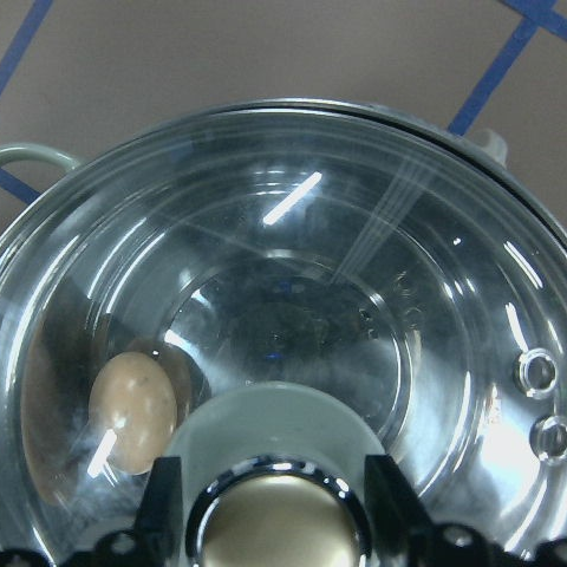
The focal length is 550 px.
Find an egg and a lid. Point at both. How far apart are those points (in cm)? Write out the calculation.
Egg: pixel (131, 398), depth ≈ 25.3 cm
Lid: pixel (334, 248), depth ≈ 26.7 cm
Offset in the image plane ≈ 12.0 cm
Depth offset = 26.7 - 25.3 = 1.4 cm
Distance = √(offset in the image plane² + depth offset²) = √(12.0² + 1.4²) = 12.1 cm
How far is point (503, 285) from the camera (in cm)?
22.3
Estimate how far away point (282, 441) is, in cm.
14.8
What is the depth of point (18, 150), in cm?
20.3
